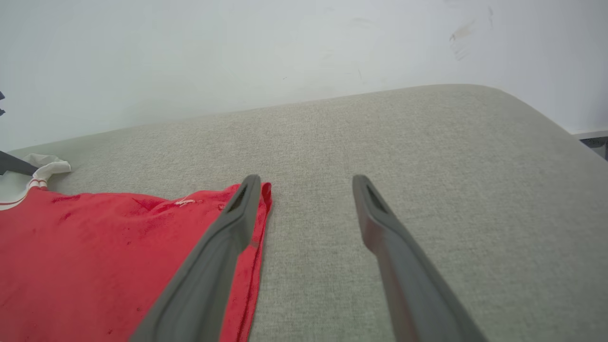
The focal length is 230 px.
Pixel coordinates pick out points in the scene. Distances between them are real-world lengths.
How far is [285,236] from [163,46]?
50.2 centimetres

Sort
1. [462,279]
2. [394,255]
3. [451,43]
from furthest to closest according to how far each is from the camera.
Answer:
[451,43]
[462,279]
[394,255]

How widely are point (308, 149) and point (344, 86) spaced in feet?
1.08

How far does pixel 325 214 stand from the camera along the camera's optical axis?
187 millimetres

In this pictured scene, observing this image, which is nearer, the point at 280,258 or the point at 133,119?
the point at 280,258

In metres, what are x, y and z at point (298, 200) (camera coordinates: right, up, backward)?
(-0.004, -0.028, -0.201)

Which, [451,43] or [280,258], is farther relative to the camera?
[451,43]

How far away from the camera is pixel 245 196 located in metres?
0.09

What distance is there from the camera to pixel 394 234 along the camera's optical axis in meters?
0.07

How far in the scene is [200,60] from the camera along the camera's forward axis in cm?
48.7

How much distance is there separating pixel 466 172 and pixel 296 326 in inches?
7.37

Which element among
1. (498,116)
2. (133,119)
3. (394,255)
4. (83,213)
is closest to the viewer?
(394,255)

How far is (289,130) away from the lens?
0.29 meters

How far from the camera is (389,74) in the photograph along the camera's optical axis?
50.6 cm

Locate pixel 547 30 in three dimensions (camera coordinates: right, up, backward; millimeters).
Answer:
(499, 282, -437)

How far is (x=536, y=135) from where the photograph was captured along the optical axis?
0.770ft

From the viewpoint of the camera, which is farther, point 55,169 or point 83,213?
point 55,169

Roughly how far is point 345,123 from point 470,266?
0.19m

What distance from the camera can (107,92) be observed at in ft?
1.74

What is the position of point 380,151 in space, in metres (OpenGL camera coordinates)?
(0.079, 0.017, -0.235)

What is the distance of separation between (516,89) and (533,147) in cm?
43.6

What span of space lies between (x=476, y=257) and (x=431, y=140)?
12.7cm

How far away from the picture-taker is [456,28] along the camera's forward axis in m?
0.44
